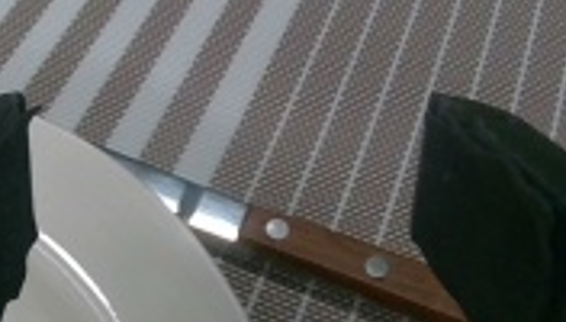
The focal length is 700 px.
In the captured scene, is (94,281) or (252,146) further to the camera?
(252,146)

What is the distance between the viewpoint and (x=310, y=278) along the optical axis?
0.194 meters

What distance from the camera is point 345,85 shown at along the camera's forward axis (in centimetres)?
22.4

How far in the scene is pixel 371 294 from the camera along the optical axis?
7.46 inches

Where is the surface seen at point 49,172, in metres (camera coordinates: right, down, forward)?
(-0.055, 0.003, 0.158)

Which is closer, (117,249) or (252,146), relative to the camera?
(117,249)

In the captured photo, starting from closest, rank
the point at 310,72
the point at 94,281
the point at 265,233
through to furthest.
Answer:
the point at 94,281 → the point at 265,233 → the point at 310,72

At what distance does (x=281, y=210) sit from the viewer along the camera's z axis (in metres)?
0.203

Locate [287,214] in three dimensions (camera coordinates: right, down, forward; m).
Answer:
(0.001, 0.015, 0.203)

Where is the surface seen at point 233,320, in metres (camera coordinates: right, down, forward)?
(-0.011, 0.033, 0.147)

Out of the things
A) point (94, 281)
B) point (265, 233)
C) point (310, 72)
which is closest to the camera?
point (94, 281)

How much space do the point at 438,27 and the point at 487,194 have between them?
159mm

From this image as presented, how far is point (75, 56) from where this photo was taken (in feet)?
0.720

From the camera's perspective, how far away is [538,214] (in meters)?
0.081

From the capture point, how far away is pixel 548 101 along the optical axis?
22.9 centimetres

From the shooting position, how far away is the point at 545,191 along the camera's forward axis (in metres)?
0.081

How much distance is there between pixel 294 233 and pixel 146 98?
64mm

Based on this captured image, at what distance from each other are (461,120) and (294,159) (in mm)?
115

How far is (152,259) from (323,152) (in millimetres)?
76

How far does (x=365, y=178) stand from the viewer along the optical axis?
0.690 ft

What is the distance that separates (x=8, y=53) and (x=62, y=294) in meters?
0.100

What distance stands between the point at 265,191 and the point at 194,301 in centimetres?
6.2
